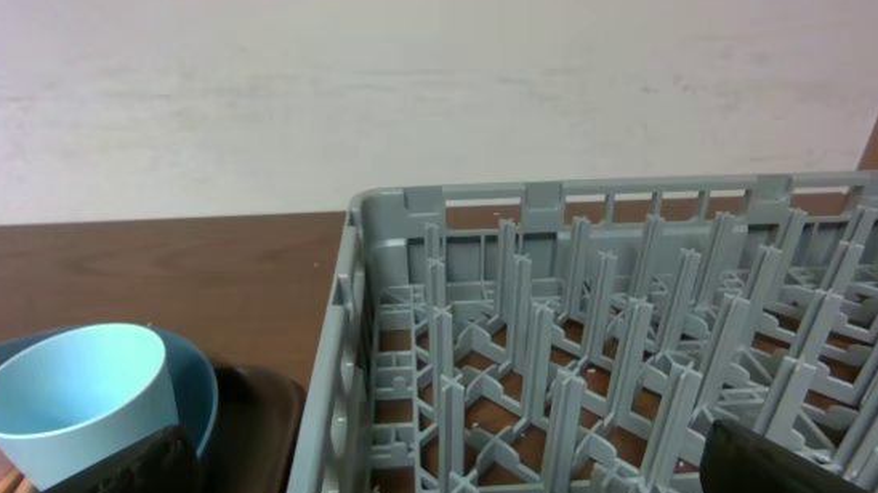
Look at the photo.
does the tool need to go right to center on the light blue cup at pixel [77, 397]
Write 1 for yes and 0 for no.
0
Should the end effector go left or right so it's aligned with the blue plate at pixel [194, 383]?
Left
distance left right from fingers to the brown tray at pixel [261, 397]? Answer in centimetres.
11.8 centimetres to the left
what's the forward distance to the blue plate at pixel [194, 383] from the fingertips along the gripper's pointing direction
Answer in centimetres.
17.5 centimetres
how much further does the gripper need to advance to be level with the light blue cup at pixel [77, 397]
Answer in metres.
0.145 metres
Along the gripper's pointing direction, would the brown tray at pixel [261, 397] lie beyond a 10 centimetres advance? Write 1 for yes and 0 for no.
1
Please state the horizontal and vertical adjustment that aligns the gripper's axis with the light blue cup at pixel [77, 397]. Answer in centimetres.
18.9 centimetres to the left, 9.8 centimetres down
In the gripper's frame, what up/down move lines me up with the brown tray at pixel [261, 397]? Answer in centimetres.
14.5 centimetres down
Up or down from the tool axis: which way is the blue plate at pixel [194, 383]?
Down
